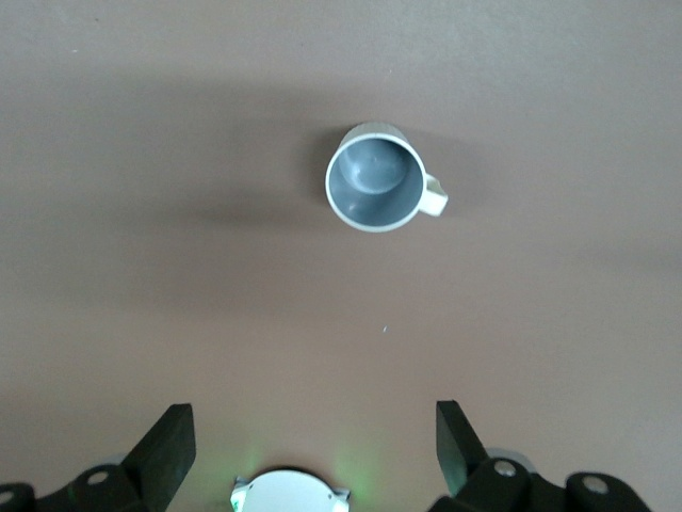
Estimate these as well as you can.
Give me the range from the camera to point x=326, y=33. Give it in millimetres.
~372 millimetres
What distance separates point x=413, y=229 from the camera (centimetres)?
~45.2 centimetres
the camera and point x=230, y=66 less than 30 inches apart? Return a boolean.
true
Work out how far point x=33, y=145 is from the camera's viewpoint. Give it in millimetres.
~439 millimetres
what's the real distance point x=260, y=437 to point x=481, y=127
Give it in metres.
~0.523 metres
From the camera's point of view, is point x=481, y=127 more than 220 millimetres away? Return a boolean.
true
